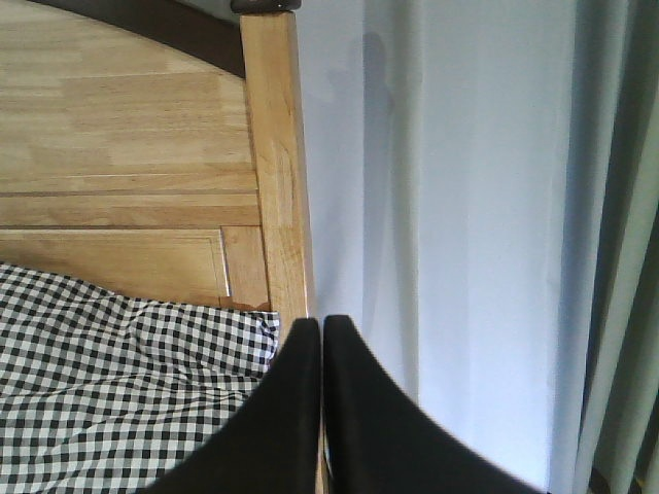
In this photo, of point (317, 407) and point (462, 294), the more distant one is point (462, 294).
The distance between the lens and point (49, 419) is sixty-two centimetres.
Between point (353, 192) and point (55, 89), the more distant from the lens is point (353, 192).
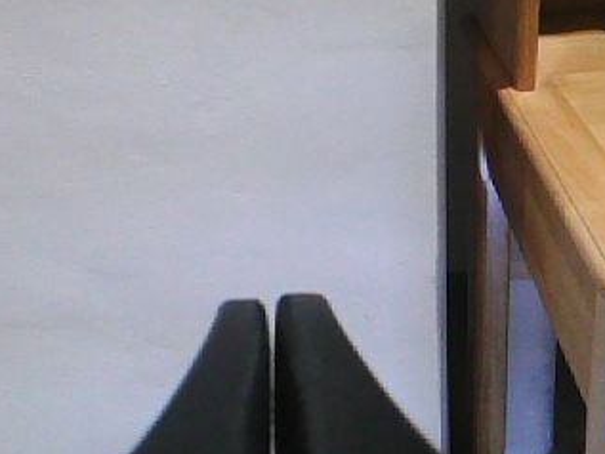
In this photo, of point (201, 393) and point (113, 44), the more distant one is point (113, 44).
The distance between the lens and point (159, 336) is ninety-one centimetres.
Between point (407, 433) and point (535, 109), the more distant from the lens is point (535, 109).
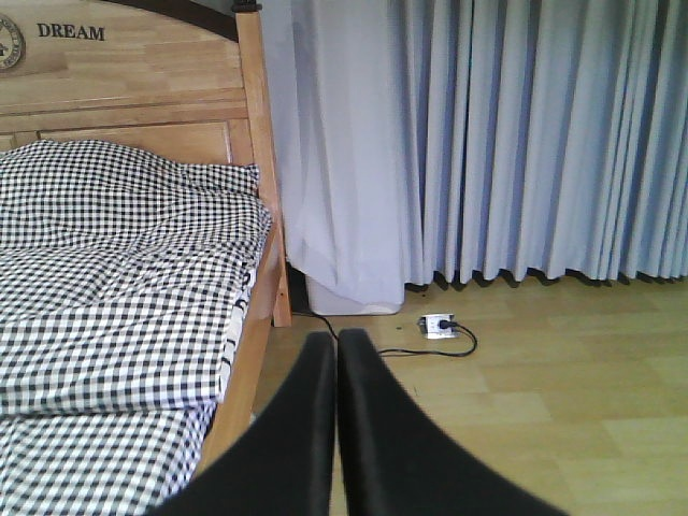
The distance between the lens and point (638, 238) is one hundred eighty-nine centimetres.
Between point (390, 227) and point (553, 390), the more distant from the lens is point (390, 227).
